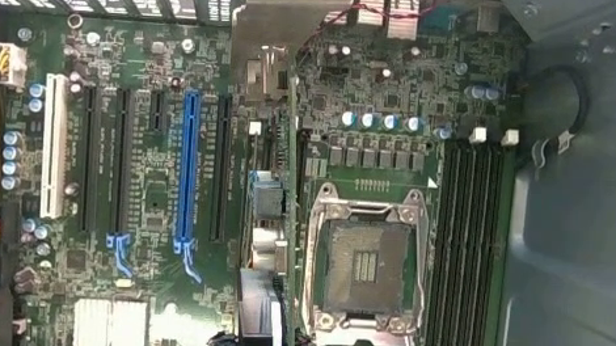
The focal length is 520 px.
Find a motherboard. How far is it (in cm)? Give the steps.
Pixel: (146, 159)
Endpoints: (22, 223), (506, 227)
Span in the image = √((506 − 22)² + (227 − 223)²) = 484 px
Physical span ≈ 30.4 cm
Distance = focal length × physical span / span in the image = 520 × 30.4 / 484 = 32.7 cm
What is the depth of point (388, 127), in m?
0.315
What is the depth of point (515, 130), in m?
0.309
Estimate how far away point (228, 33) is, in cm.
31.7
